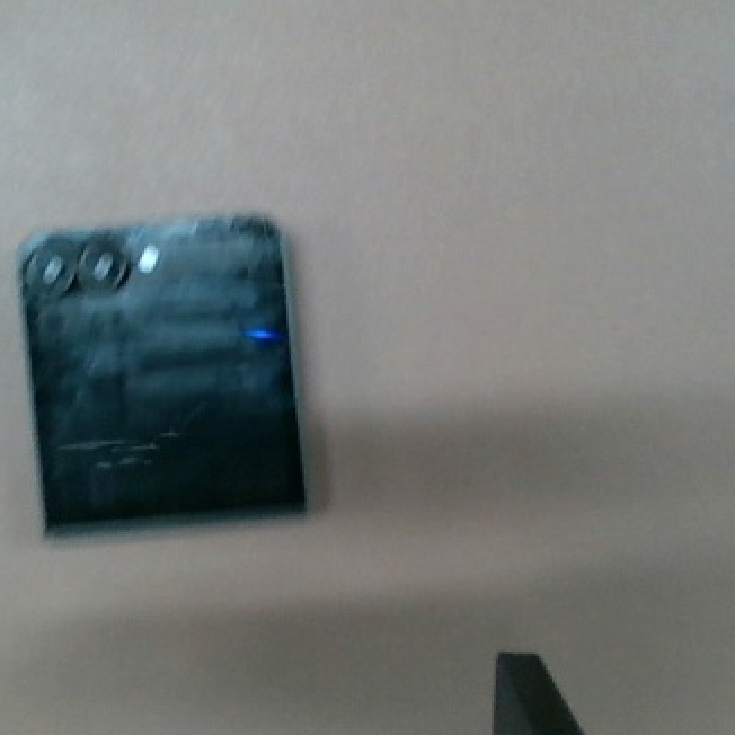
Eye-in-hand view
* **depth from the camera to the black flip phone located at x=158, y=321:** 239mm
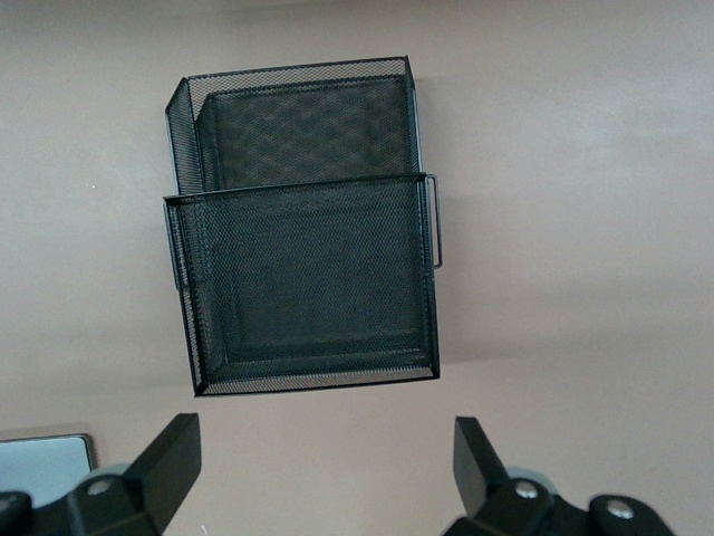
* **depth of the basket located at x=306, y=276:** 553mm
